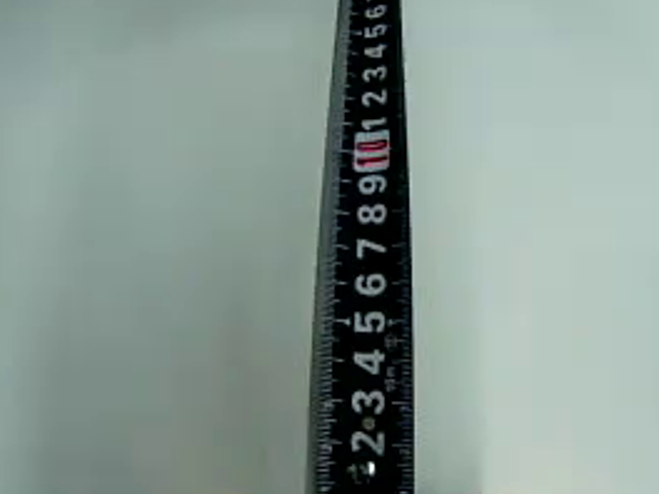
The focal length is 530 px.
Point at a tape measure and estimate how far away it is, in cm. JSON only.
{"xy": [363, 420], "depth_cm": 11.8}
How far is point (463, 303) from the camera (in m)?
0.145
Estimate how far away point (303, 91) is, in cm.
17.1
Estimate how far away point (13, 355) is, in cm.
14.5
